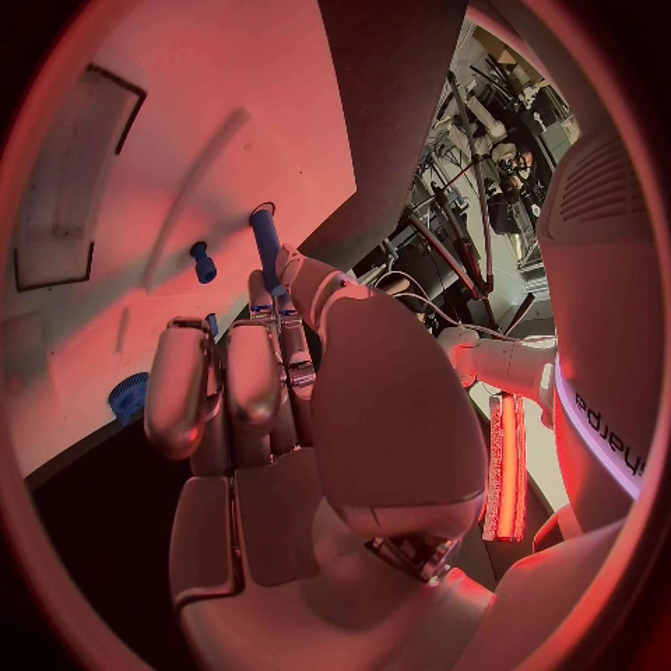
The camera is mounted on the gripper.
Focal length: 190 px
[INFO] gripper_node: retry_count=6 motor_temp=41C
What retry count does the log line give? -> The log line gives a retry count of 6.
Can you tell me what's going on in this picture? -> A robotic hand holds a blue rod over a pale table with other blue parts on it, all in reddish light, with a cluttered room full of equipment in the background.
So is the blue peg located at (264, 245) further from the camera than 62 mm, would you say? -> yes
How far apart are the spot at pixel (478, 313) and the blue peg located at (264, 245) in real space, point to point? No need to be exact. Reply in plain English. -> The distance of the spot at pixel (478, 313) from the blue peg located at (264, 245) is about 3002 mm.
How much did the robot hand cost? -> The photo doesn't show a price, so I can't tell what the hand cost.
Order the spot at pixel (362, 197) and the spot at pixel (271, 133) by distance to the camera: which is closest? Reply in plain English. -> In the comparison between the spot at pixel (362, 197) and the spot at pixel (271, 133), the closer to the camera is the spot at pixel (271, 133).
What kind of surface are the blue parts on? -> A pale, flat tabletop under reddish light
